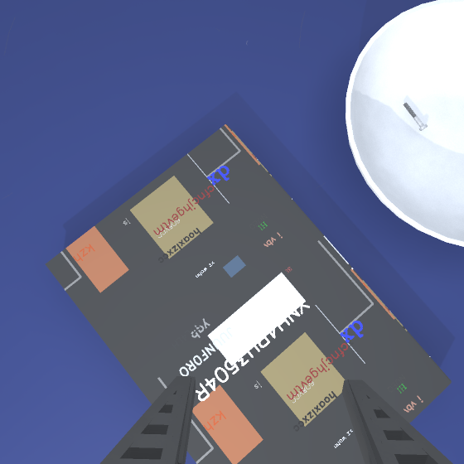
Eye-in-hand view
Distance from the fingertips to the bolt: 235mm.
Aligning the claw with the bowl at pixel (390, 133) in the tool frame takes 103mm to the right and 46mm up.
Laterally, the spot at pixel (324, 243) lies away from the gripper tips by 48mm to the right.
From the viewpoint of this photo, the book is 223mm away.
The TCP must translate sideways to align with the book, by 7mm to the left.
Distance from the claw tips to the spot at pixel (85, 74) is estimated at 261mm.
